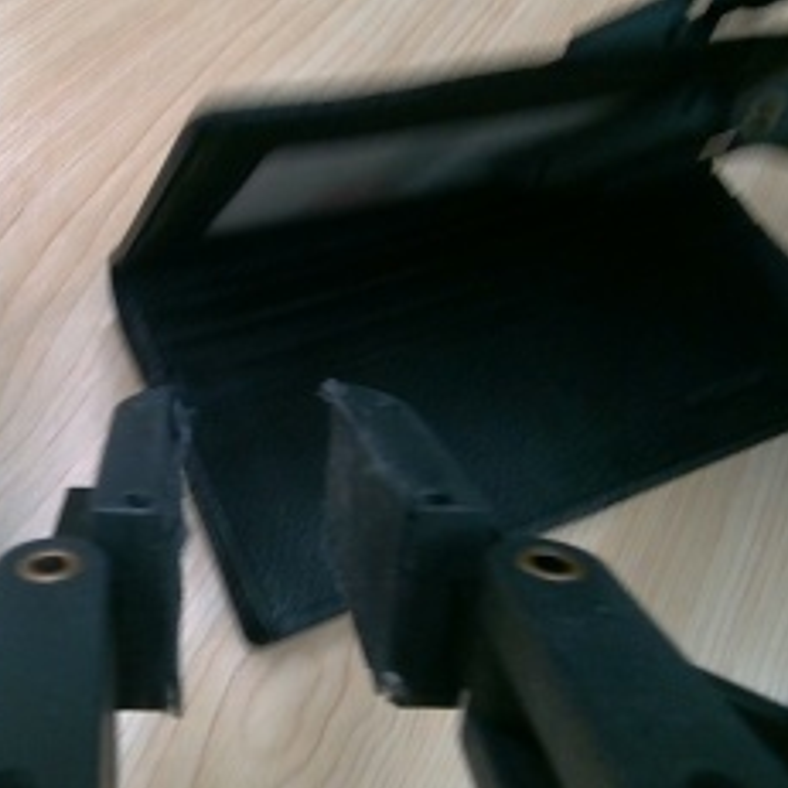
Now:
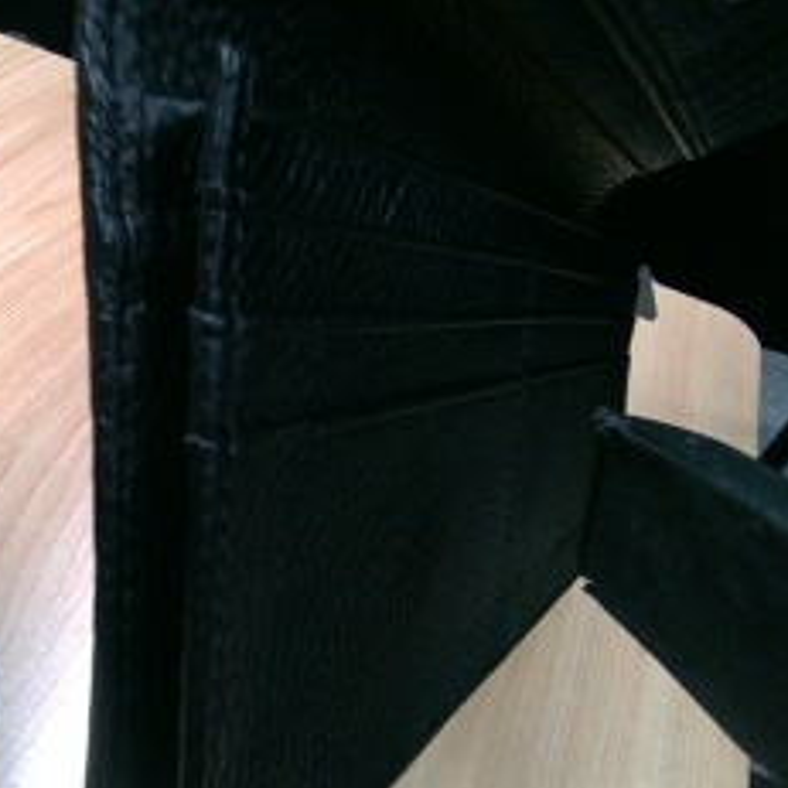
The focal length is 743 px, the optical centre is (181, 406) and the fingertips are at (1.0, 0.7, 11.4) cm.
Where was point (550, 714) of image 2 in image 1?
[718, 566]
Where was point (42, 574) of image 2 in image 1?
[54, 346]
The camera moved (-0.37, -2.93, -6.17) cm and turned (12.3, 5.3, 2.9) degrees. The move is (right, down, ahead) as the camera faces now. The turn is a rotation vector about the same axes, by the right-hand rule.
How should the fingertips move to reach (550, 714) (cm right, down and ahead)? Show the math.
Match in image 1: (718, 566)
Lens distortion: small
Without the rotation = (718, 566) rotated by (-12.3, -5.3, -2.9) degrees = (662, 701)
Disparity in x = 662 − 550 = 112 px
Pixels from centre = 662 − 181 = 481 px
Depth = (focal length × move right − pixels from centre × move ahead) / disparity = (743 × (-0.37) − 481 × (-6.17)) / 112 = (-274.91 − (-2967.77)) / 112 = 2692.86 / 112 = 24.0 cm
Right of the camera ≈ 12.0 cm
Down from the camera ≈ 10.1 cm
Offset = (right, down, depth) − fingertips = (12.0, 10.1, 24.0) − (1.0, 0.7, 11.4) = (11.0, 9.4, 12.6) cm
Between the fingers? no
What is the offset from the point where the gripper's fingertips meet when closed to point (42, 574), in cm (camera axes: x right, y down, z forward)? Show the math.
Match in image 1: (54, 346)
Lens distortion: small
Without the rotation = (54, 346) rotated by (-12.3, -5.3, -2.9) degrees = (-18, 515)
Disparity in x = -18 − 42 = -60 px
Pixels from centre = -18 − 181 = -199 px
Depth = (focal length × move right − pixels from centre × move ahead) / disparity = (743 × (-0.37) − (-199) × (-6.17)) / (-60) = (-274.91 − 1227.83) / (-60) = -1502.74 / (-60) = 25.0 cm
Right of the camera = (x − centre x) × depth / focal length = (42 − 181) × 25.0 / 743 = -4.7 cm
Down from the camera = (y − centre y) × depth / focal length = (574 − 406) × 25.0 / 743 = 5.7 cm
Offset = (right, down, depth) − fingertips = (-4.7, 5.7, 25.0) − (1.0, 0.7, 11.4) = (-5.7, 5.0, 13.6) cm
Between the fingers? no
